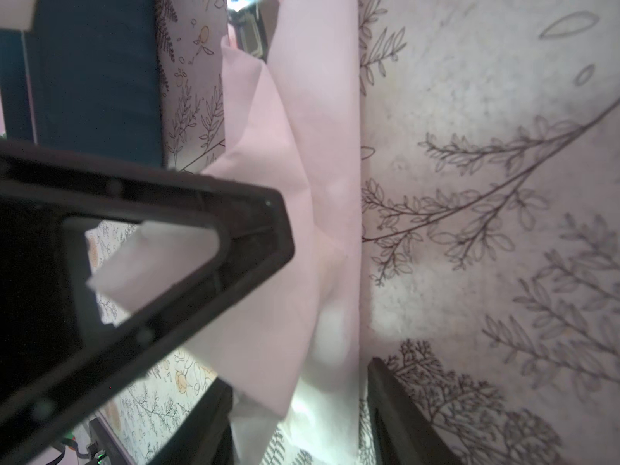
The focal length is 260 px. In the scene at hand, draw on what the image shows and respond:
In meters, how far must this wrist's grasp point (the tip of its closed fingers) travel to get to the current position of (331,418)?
0.029

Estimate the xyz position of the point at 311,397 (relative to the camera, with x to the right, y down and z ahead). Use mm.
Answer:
(0, 65, 111)

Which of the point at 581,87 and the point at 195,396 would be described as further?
the point at 195,396

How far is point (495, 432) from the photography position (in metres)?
0.078

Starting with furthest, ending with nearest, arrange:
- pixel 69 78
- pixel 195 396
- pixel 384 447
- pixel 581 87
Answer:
pixel 195 396
pixel 69 78
pixel 384 447
pixel 581 87

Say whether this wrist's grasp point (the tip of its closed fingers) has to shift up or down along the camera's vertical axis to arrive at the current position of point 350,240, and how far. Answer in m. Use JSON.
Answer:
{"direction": "up", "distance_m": 0.046}

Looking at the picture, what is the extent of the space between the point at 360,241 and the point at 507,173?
0.045 metres

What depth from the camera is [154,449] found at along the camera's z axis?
261 millimetres

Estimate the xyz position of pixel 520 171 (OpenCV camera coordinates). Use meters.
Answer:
(0.054, -0.015, 0.068)

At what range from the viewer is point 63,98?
0.419 feet

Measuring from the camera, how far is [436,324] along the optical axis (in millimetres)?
84

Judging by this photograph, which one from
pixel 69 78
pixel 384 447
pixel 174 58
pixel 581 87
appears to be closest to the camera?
pixel 581 87

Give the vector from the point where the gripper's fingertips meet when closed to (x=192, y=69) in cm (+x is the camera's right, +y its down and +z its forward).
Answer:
(-6.8, -14.0, 5.7)

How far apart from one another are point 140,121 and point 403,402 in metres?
0.195

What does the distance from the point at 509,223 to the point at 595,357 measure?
1.36 inches

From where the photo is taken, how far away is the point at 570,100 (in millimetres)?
61

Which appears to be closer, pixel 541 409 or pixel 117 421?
pixel 541 409

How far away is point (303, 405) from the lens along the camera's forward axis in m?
0.115

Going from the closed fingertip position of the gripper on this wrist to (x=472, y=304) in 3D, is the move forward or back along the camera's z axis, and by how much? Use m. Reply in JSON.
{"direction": "back", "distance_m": 0.018}

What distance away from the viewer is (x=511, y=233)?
70mm

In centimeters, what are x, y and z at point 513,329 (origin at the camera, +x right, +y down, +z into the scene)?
(5.5, 2.5, 7.3)

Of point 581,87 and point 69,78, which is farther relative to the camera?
point 69,78

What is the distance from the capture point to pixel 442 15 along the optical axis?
73 millimetres

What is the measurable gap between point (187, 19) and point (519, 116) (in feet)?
0.576

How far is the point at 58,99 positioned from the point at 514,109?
19.0cm

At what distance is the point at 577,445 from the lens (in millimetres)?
68

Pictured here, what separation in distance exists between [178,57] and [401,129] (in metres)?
0.155
